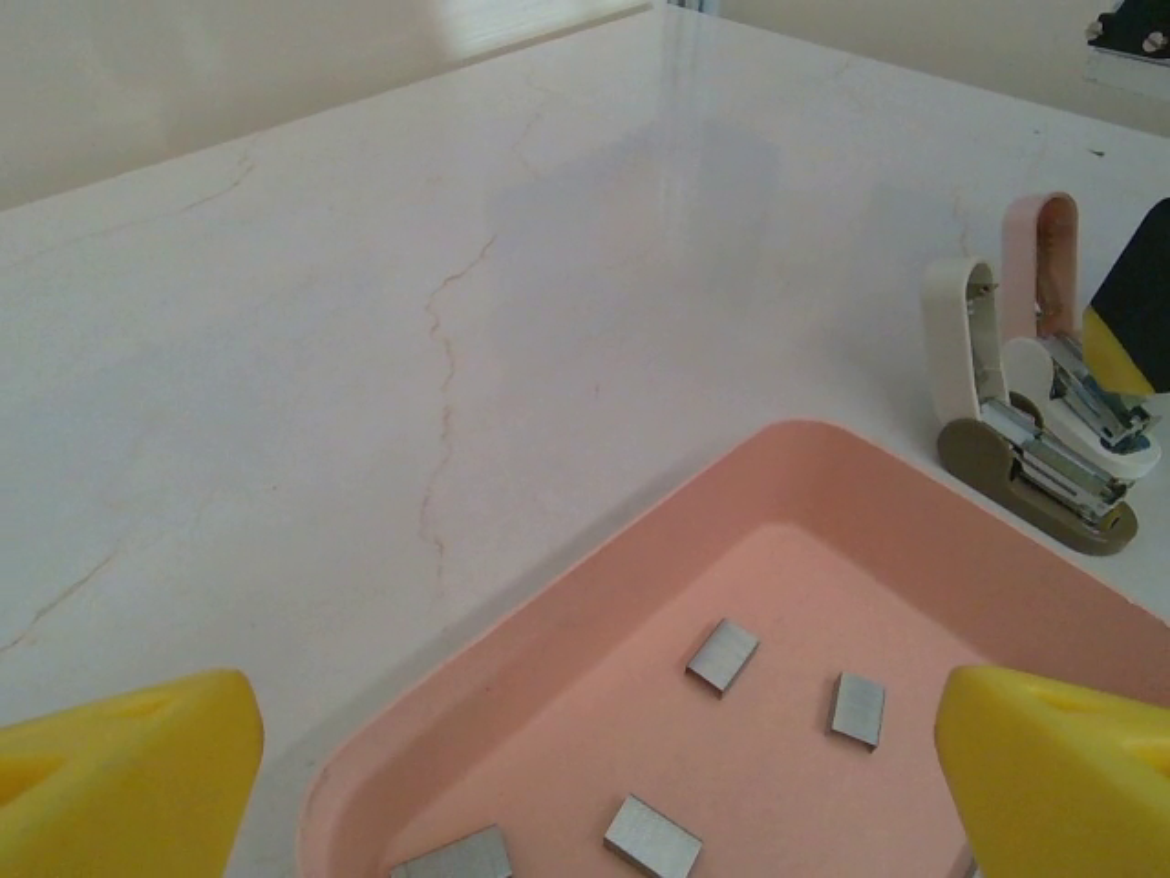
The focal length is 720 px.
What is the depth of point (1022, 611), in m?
0.196
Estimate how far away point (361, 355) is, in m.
0.309
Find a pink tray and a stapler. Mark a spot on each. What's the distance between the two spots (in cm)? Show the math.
Pink tray: pixel (860, 567), depth ≈ 22.9 cm
Stapler: pixel (997, 443), depth ≈ 24.5 cm
Difference in the image plane ≈ 6.6 cm
Depth difference = 24.5 - 22.9 = 1.6 cm
Distance = sqrt(difference in the image plane^2 + depth difference^2) = sqrt(6.6^2 + 1.6^2) = 6.8 cm
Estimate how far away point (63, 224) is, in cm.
38.9
